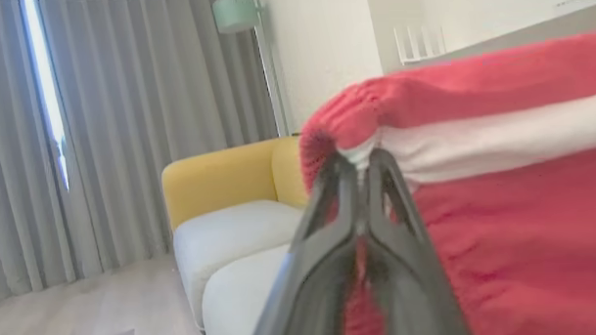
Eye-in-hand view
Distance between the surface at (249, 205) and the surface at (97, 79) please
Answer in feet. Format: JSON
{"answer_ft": 5.3}
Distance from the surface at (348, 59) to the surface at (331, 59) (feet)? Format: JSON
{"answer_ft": 0.7}
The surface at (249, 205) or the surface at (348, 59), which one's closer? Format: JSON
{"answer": "surface at (348, 59)"}
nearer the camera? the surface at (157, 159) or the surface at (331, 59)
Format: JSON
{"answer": "surface at (331, 59)"}
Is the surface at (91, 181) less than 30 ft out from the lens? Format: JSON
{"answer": true}
